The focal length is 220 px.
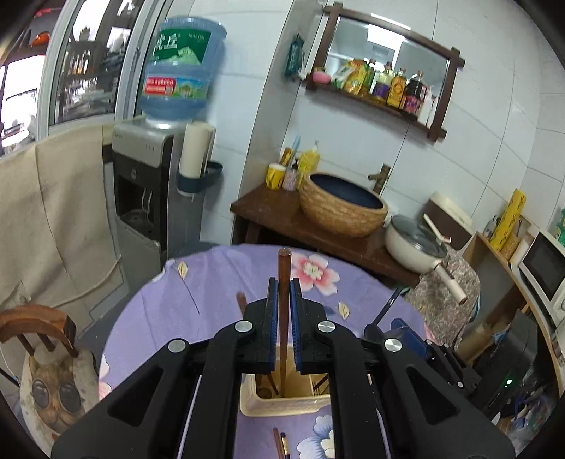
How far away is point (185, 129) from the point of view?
0.602 metres

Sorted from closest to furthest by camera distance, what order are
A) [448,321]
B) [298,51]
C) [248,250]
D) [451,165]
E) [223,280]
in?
1. [223,280]
2. [248,250]
3. [298,51]
4. [448,321]
5. [451,165]

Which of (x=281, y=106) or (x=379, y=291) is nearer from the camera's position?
(x=379, y=291)

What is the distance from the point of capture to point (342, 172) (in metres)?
1.081

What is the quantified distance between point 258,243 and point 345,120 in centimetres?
73.6

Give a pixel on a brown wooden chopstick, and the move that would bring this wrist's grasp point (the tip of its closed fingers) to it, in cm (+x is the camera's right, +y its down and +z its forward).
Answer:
(283,304), offset (0.1, 0.9, -1.0)

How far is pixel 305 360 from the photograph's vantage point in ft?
0.217

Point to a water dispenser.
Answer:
(152, 197)

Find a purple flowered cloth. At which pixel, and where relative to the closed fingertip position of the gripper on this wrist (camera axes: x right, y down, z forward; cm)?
(212,282), offset (-15.6, 8.7, 32.5)

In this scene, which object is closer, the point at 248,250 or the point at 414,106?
the point at 248,250

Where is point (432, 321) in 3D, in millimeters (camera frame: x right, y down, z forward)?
(626, 390, 689)

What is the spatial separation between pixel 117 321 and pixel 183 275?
0.188 meters

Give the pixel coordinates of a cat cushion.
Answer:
(42, 353)

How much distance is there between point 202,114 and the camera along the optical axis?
28.73 inches

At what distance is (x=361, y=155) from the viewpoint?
1012 millimetres

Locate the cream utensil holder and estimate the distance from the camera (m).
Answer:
[283,406], 0.193 m

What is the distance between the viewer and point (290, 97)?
35.76 inches

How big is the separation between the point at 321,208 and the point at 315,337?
708 millimetres

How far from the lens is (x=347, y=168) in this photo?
3.498ft

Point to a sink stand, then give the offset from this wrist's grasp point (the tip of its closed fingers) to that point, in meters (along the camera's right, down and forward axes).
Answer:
(339,208), offset (0.194, -0.103, 0.594)

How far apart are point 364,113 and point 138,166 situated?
3.327ft

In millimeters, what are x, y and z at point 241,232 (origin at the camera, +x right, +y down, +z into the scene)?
(-188, 20, 976)

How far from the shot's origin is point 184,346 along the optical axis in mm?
64
